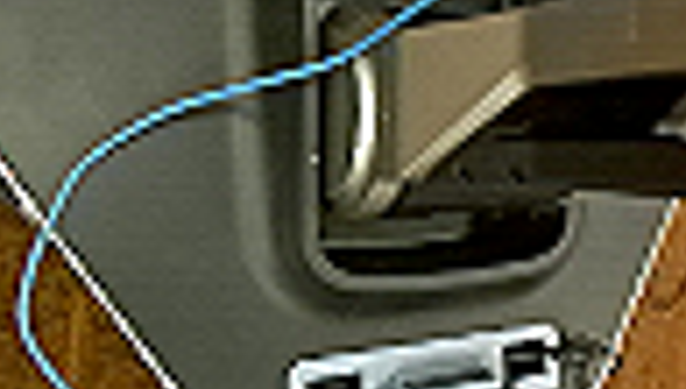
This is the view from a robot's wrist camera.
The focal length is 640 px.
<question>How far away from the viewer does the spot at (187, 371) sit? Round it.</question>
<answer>16in</answer>
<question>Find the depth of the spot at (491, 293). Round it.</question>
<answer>19in</answer>
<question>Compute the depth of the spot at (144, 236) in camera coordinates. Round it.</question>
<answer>15in</answer>
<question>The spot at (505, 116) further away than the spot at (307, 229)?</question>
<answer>no</answer>
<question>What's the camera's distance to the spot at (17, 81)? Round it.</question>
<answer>14in</answer>
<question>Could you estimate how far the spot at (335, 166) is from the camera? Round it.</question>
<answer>14in</answer>
